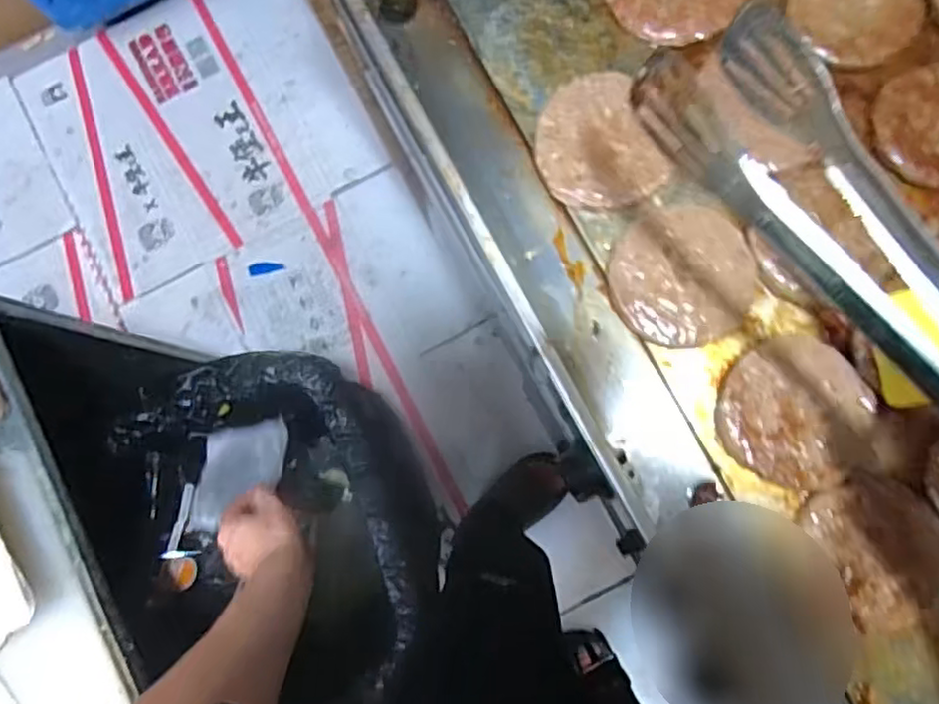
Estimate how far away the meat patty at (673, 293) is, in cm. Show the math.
Endpoints: (606, 275), (759, 275)
Real span: about 10.8 cm
Apparent span = 759 - 606 = 153 px
Focal length: about 660 px
Distance from the camera = focal length * real span / apparent span = 660 * 10.8 / 153 = 46.6 cm
